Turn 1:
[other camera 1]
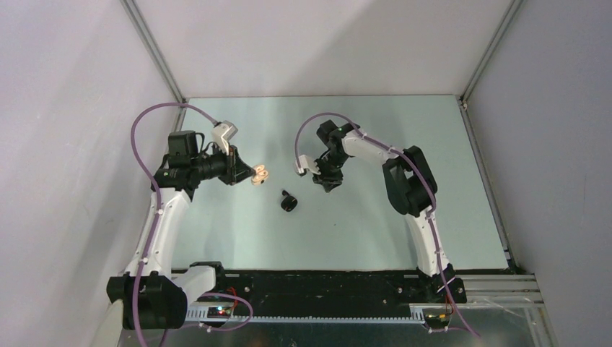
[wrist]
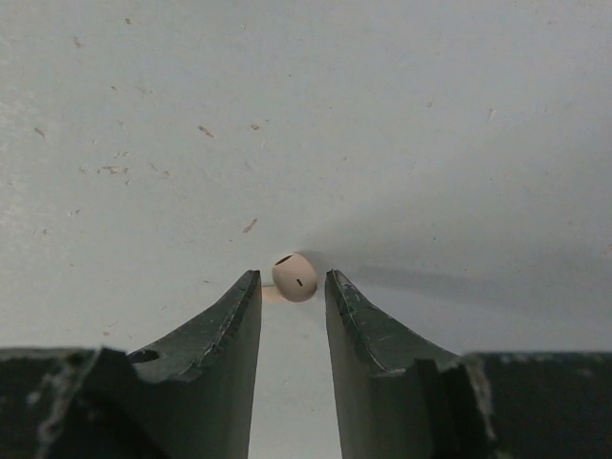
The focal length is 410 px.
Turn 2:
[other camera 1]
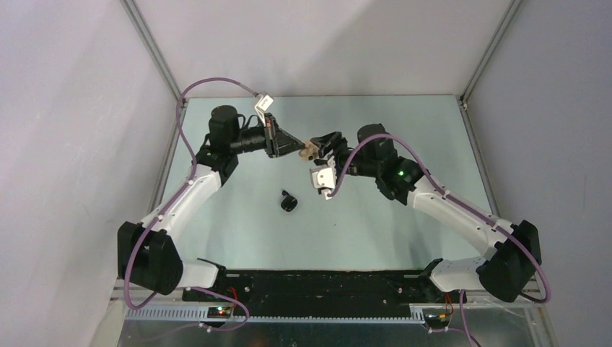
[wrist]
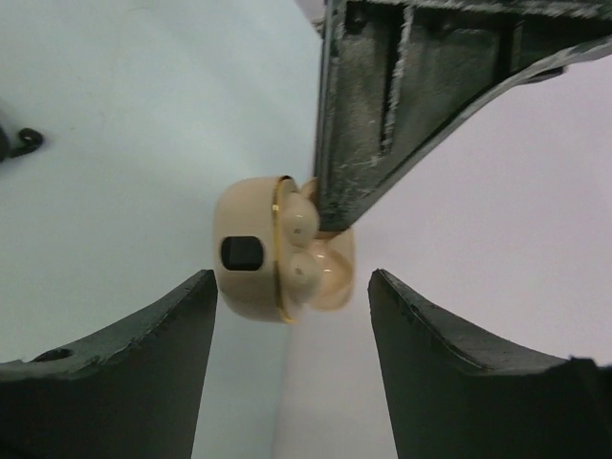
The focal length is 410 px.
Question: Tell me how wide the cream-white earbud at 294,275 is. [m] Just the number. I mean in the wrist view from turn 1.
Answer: 0.019

